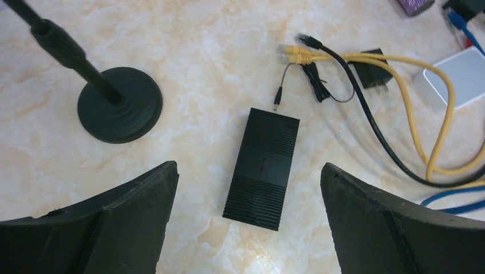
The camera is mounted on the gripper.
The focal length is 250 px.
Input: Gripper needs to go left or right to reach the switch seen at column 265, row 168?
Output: Right, as far as I can tell.
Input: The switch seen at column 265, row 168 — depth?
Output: The switch seen at column 265, row 168 sits about 295 mm away.
